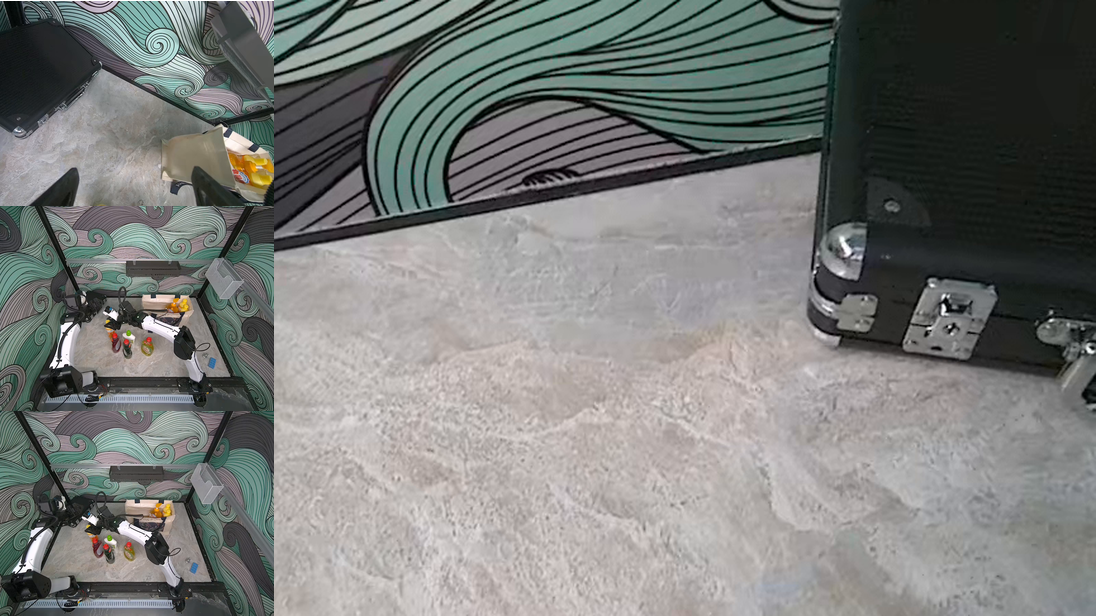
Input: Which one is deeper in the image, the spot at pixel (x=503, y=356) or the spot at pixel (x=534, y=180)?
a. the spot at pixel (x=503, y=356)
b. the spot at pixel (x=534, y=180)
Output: b
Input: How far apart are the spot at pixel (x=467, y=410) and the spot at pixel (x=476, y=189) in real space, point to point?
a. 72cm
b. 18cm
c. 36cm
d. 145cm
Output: b
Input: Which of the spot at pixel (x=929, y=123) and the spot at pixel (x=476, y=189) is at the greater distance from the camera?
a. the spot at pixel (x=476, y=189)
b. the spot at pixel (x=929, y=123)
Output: a
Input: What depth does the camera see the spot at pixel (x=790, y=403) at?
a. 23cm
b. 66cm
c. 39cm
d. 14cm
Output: c
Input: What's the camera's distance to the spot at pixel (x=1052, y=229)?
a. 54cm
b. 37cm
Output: b
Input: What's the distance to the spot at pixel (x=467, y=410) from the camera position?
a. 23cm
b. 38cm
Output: b
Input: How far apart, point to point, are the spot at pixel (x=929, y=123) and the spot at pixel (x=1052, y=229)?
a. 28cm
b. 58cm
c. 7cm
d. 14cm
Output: c
